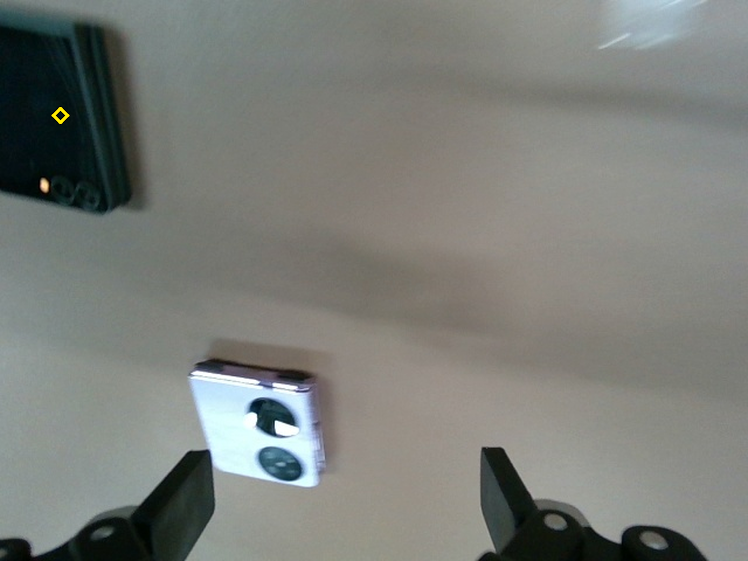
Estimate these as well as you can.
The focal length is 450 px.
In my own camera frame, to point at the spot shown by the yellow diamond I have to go up.
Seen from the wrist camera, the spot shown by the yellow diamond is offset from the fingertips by 13.2 cm to the left.
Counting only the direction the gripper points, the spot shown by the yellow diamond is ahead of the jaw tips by 4.8 cm.
